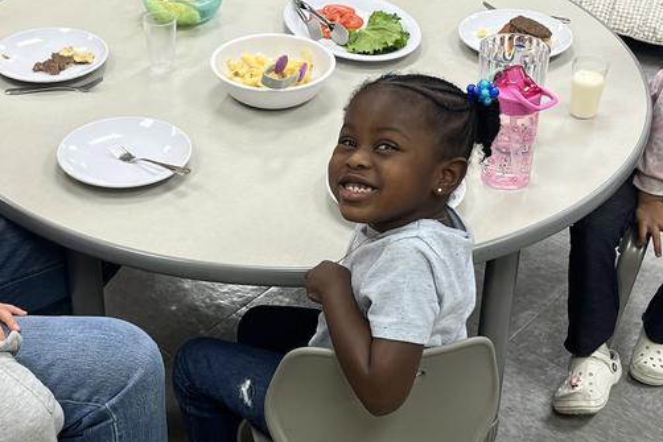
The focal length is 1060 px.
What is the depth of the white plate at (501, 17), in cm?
216.0
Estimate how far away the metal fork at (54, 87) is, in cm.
197.6
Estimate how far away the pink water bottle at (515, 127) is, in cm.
171.3
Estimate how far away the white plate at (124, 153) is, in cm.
177.3
